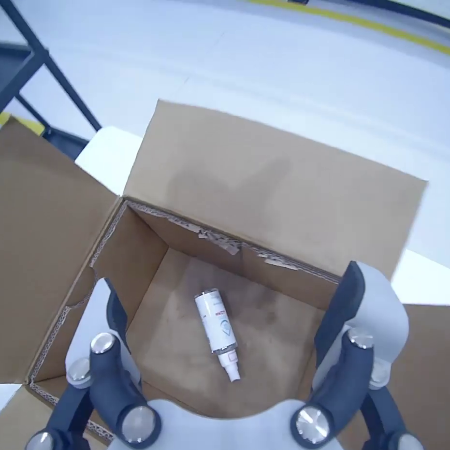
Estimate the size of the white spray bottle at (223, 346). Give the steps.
Real size ≈ 13.5 cm
Opposite edges: (205, 290), (234, 380)
Apparent size = √((234 − 205)² + (380 − 290)²) = 95 px
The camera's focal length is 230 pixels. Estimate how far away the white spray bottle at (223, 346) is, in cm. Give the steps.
Distance from the camera = focal length × real size ÷ apparent size = 230 × 13.5 ÷ 95 = 32.7 cm
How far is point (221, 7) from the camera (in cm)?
161.1
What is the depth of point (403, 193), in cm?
22.1
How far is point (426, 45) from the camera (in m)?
1.362
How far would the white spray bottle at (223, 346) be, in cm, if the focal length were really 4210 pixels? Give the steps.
Distance from the camera = focal length × real size ÷ apparent size = 4210 × 13.5 ÷ 95 = 598.3 cm
